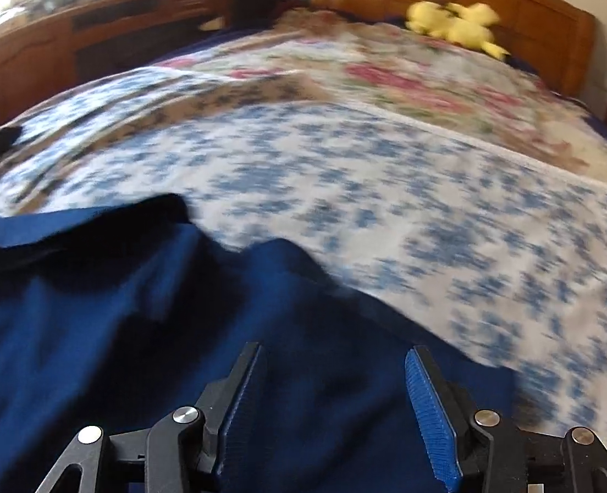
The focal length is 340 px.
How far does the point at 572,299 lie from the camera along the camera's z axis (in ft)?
0.859

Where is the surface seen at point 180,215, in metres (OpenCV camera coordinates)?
(-0.101, -0.026, 0.264)

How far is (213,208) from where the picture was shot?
341mm

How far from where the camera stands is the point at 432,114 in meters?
0.614

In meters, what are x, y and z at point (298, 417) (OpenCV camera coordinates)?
(-0.004, 0.090, 0.163)

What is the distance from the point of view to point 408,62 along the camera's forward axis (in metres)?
1.034

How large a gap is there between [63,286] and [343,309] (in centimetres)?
21.7

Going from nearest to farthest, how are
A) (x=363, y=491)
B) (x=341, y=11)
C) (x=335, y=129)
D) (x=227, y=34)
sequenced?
1. (x=363, y=491)
2. (x=335, y=129)
3. (x=227, y=34)
4. (x=341, y=11)

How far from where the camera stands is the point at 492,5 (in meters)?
1.126

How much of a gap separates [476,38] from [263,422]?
1588 mm

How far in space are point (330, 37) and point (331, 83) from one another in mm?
669

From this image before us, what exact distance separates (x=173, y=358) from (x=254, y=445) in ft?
0.230

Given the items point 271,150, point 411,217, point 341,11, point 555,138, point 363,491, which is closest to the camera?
point 363,491

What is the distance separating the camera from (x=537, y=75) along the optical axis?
111.0 centimetres

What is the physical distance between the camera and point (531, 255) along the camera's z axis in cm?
30.8

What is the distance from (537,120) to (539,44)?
87.9 centimetres

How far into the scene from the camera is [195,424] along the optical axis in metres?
0.069

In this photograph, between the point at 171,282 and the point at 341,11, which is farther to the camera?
the point at 341,11

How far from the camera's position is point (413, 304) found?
25.8 cm

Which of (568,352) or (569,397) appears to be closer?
(569,397)

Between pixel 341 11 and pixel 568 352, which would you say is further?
pixel 341 11

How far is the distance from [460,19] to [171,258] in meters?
1.603

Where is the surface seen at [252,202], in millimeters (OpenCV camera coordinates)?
(-54, -46, 351)
